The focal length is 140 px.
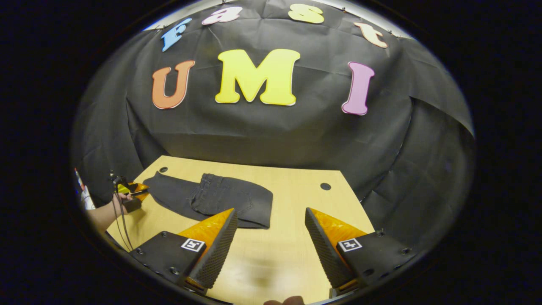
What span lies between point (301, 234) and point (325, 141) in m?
0.502

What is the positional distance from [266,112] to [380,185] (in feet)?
3.156

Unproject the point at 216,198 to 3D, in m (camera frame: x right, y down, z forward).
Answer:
(-0.192, 0.167, 0.424)

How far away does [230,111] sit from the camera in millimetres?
561

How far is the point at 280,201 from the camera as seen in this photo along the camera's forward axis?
51.8 cm

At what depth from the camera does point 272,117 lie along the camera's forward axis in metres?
0.577

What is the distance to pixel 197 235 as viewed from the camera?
0.080 m

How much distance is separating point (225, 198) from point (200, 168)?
33.0 centimetres

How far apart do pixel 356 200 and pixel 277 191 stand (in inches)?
14.88

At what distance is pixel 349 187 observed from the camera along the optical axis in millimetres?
607

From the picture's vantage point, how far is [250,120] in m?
0.583

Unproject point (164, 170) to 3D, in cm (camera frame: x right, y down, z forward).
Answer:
(-60.3, 9.2, 58.0)

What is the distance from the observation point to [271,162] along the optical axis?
0.725 metres

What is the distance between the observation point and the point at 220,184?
1.519 ft

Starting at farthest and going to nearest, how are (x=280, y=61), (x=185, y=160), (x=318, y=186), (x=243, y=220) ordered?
(x=185, y=160) > (x=318, y=186) > (x=280, y=61) > (x=243, y=220)

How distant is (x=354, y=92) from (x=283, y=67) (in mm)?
355

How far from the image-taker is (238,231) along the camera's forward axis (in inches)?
14.54

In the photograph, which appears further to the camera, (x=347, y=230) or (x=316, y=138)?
(x=316, y=138)

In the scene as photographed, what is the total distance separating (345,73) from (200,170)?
2.963 feet

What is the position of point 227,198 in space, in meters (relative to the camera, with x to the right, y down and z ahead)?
(-0.150, 0.161, 0.423)

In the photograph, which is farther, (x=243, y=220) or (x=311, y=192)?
(x=311, y=192)

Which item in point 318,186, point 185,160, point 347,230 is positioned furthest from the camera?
point 185,160

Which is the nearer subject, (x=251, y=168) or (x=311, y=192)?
(x=311, y=192)
